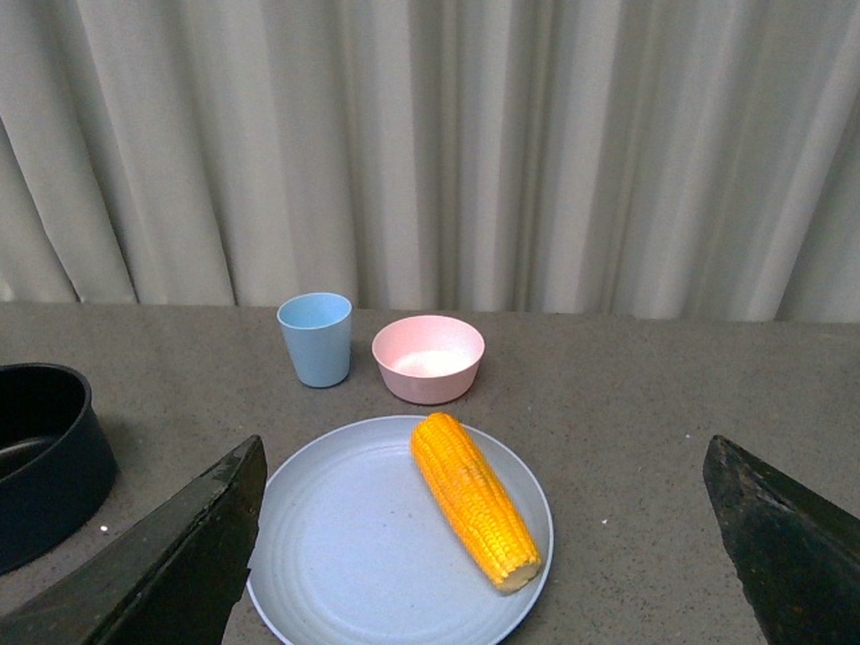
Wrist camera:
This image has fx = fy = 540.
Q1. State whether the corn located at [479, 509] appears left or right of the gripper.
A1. The corn located at [479, 509] is positioned to the gripper's right.

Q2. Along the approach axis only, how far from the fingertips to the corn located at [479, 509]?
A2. Measured along the approach axis, the fingertips are short of the corn located at [479, 509] by 188 mm.

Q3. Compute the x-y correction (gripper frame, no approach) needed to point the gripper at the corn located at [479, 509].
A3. To line the gripper up with the corn located at [479, 509] in its own frame, it should move 25 mm to the right and 231 mm down.

